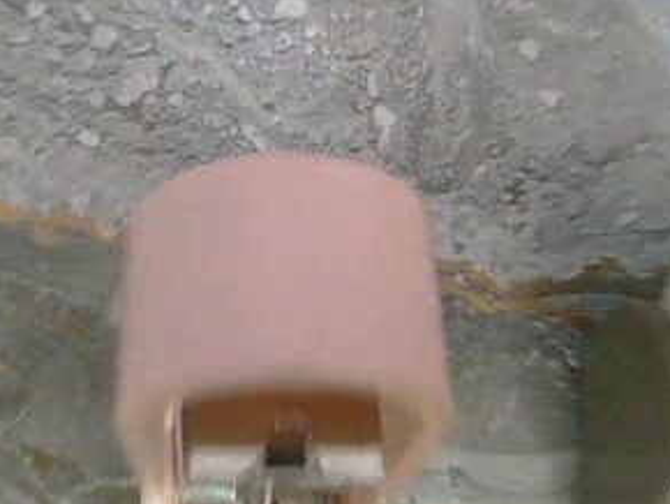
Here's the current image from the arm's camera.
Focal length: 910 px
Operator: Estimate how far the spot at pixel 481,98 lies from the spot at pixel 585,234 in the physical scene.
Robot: Around 2.3 centimetres.
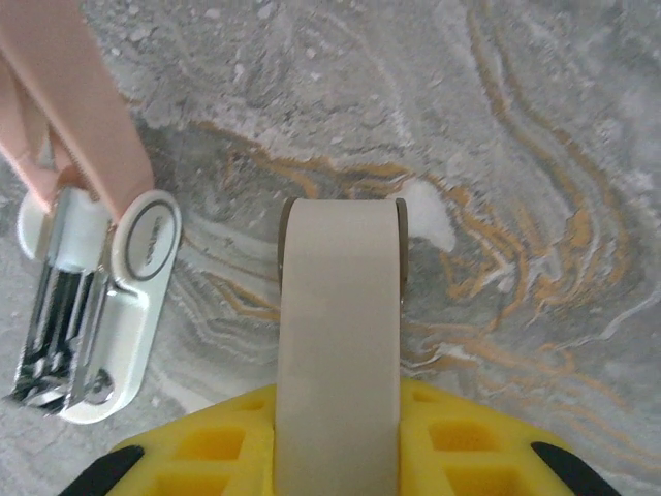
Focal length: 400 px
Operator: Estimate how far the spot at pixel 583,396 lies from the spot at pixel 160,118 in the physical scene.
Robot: Around 13.7 centimetres.
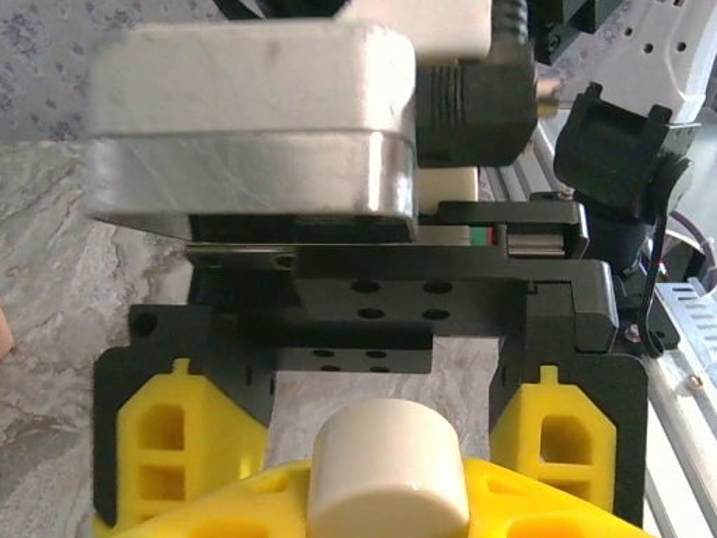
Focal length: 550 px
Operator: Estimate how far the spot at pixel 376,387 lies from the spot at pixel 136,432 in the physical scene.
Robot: Around 27.2 centimetres.
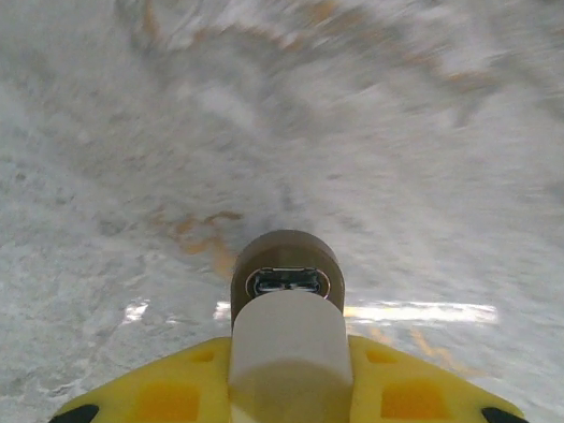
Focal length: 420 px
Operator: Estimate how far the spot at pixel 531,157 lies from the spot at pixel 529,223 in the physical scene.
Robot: Around 2.2 centimetres.
